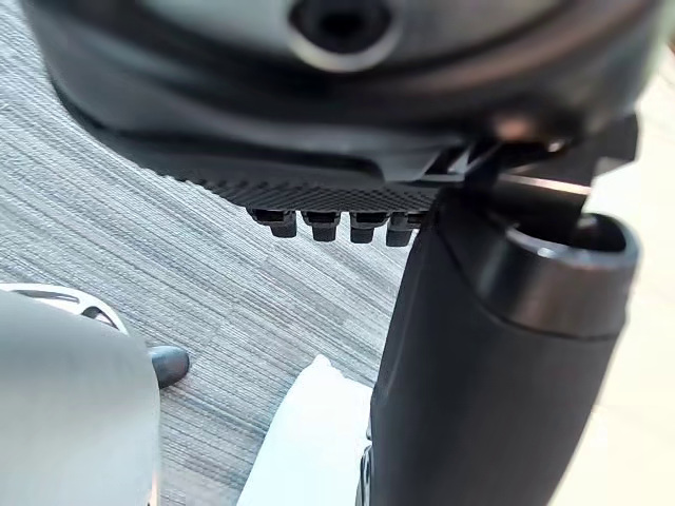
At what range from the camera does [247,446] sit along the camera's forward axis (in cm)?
54.1

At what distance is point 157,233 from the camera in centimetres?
55.0

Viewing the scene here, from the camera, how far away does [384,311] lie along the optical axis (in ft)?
2.305

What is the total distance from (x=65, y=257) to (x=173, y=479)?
15.21 inches

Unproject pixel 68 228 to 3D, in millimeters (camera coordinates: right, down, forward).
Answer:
(-450, -68, 499)

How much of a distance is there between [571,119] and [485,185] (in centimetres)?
1.4

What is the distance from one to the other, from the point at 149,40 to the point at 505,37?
0.043m

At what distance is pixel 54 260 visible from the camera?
48.3cm

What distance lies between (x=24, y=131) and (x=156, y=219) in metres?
0.240

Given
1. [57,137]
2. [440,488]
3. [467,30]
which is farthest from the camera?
[57,137]

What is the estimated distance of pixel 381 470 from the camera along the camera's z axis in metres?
0.076

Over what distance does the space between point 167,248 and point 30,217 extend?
0.636 ft

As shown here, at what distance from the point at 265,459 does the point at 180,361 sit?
0.699 feet

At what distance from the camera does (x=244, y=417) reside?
0.549 meters

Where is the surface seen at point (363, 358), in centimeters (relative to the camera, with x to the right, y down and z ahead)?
(2.7, 18.6, 65.8)

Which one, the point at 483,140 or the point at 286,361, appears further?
the point at 286,361

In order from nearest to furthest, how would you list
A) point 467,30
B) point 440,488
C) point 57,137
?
point 467,30 → point 440,488 → point 57,137

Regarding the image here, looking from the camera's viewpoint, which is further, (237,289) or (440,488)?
(237,289)

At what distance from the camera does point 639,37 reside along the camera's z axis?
3.8 cm

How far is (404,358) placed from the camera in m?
0.066

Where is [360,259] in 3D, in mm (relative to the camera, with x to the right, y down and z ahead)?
(22, -24, 706)

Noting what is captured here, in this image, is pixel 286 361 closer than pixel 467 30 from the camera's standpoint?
No

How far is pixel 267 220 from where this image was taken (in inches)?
4.55
